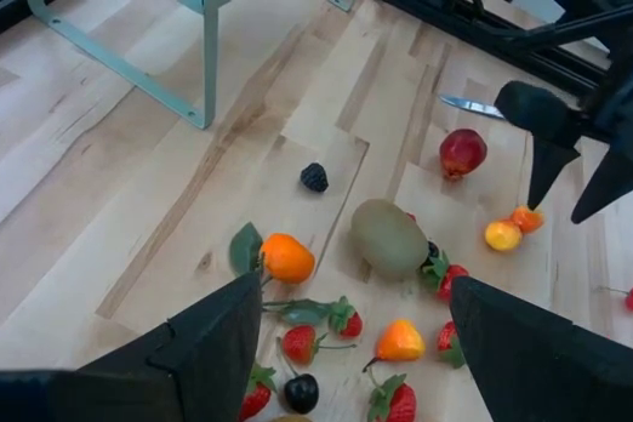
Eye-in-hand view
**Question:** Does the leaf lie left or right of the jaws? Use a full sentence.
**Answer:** Relative to my fingers, the leaf is on my left.

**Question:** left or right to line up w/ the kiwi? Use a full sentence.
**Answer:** To bring the tool in line with the kiwi, nudge it right.

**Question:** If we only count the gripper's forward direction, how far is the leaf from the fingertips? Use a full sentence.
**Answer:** The axial distance from the jaws to the leaf is 193 mm.

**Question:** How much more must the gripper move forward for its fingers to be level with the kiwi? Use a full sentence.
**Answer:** Depth-wise, along the approach, the kiwi lies in front of the fingers by 198 mm.

